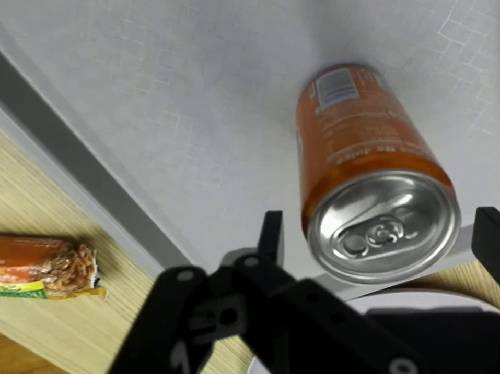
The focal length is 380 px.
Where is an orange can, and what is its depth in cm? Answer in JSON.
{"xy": [364, 130], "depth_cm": 14.6}
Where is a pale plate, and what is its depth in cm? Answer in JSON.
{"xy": [424, 299], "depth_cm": 31.5}
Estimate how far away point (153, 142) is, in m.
0.226
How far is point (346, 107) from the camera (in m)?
0.164
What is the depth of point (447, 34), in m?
0.199
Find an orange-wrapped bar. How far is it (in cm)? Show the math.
Position in the image: (28, 266)
Opposite edges: (36, 298), (39, 235)
Span in pixels = sqrt((39 - 36)^2 + (298 - 235)^2) = 63 px
Actual span ≈ 4.2 cm
Depth = focal length * actual span / span in pixels = 380 * 4.2 / 63 = 25.3 cm
